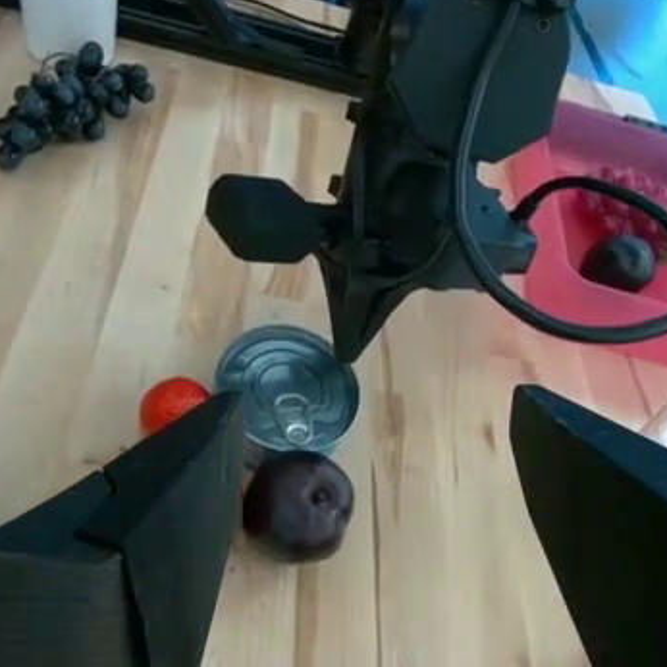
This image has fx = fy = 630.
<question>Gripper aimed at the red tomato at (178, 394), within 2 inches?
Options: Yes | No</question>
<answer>No</answer>
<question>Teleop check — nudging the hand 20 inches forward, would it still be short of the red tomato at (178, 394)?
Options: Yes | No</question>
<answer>No</answer>
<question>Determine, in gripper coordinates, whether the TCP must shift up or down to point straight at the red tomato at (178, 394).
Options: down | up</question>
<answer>down</answer>
